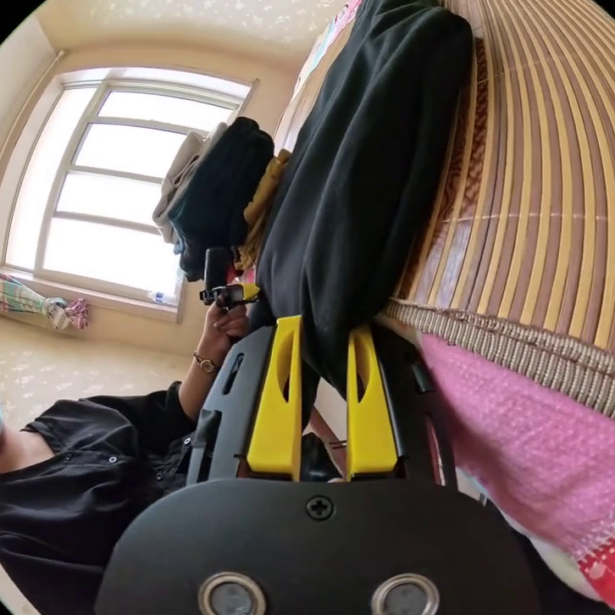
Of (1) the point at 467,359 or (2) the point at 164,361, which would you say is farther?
(2) the point at 164,361

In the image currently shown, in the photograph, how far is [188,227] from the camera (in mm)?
492

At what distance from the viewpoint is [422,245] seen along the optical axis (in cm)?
10.5

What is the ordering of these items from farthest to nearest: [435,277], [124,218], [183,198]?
[124,218] → [183,198] → [435,277]

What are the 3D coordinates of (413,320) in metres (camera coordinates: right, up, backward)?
(0.049, -0.006, -0.101)

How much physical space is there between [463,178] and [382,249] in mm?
53

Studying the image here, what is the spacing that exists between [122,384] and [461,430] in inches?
65.42

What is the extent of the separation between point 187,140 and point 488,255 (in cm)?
67.8

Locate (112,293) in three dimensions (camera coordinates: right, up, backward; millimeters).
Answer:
(-1573, 138, -1534)

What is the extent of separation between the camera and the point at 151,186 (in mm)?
1528

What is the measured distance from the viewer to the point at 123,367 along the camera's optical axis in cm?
130.0

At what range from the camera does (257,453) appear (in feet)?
0.192

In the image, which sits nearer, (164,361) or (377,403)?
(377,403)

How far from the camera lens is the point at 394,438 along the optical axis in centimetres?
6.1

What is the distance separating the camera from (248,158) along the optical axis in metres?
0.493

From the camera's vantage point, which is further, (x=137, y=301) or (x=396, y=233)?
(x=137, y=301)

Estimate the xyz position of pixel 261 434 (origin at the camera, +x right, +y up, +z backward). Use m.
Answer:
(-0.014, -0.038, -0.064)

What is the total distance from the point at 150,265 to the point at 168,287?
9.40 inches

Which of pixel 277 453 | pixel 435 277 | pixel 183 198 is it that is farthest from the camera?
pixel 183 198

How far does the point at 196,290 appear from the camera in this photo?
5.528ft

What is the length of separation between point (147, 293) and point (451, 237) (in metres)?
2.043

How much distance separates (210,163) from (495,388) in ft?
2.055

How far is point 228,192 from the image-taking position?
0.502 metres
